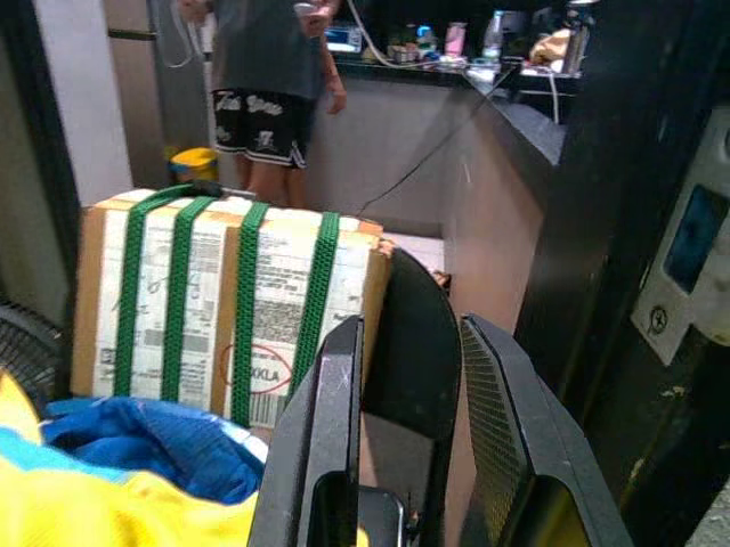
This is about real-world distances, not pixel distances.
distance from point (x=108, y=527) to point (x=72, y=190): 1086 millimetres
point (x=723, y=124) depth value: 122 millimetres
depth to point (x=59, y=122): 1010 millimetres
